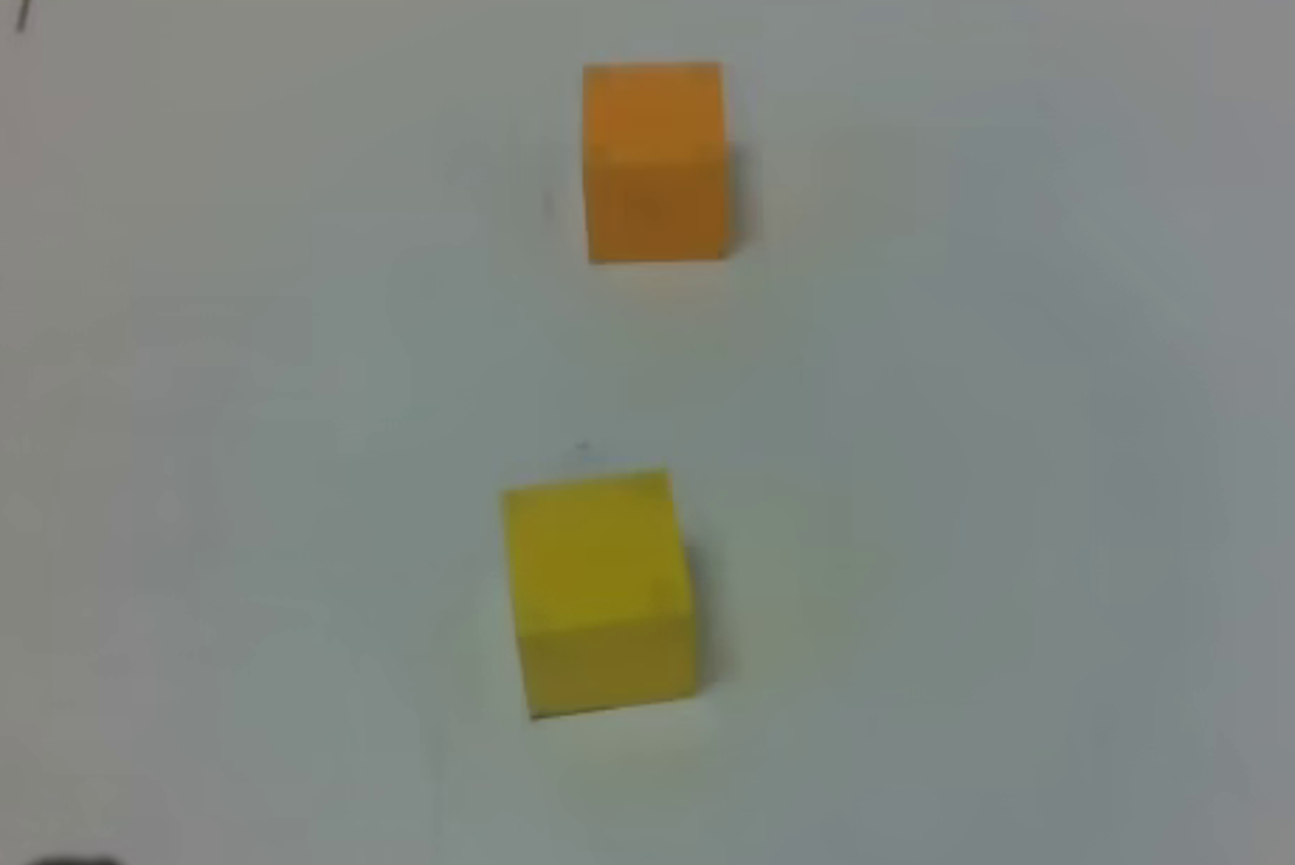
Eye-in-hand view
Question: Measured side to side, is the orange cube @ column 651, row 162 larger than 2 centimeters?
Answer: Yes

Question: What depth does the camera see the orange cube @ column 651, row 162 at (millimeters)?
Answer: 469 millimeters

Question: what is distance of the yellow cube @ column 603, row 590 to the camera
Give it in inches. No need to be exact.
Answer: 15 inches

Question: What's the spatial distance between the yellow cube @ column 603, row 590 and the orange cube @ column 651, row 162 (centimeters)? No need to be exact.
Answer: 14 centimeters

